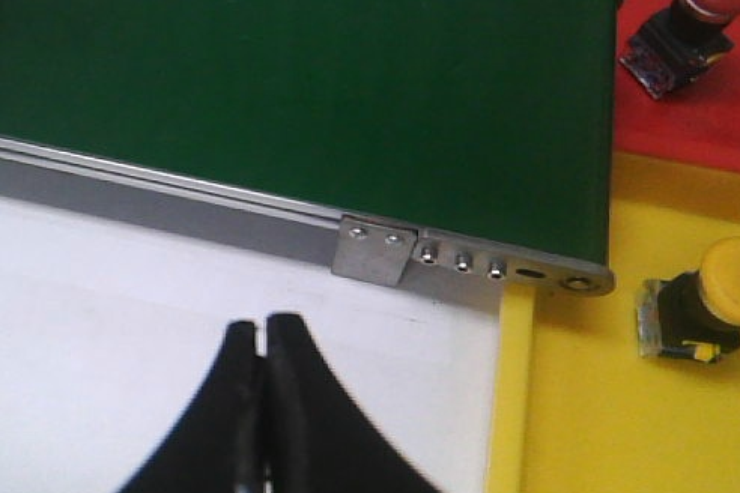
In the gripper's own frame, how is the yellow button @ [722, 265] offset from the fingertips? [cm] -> right by 18.0 centimetres / down by 6.4 centimetres / forward by 15.9 centimetres
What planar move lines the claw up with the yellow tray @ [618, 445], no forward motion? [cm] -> right by 15.8 centimetres / down by 15.7 centimetres
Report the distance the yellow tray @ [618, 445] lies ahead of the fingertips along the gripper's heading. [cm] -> ~16.6 centimetres
